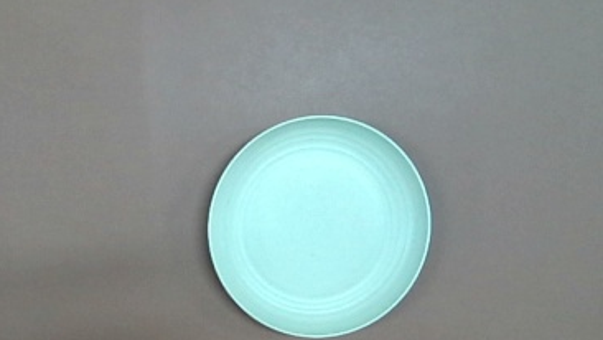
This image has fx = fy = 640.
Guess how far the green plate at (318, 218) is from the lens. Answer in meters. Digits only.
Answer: 0.663
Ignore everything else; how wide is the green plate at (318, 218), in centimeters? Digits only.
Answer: 22.7
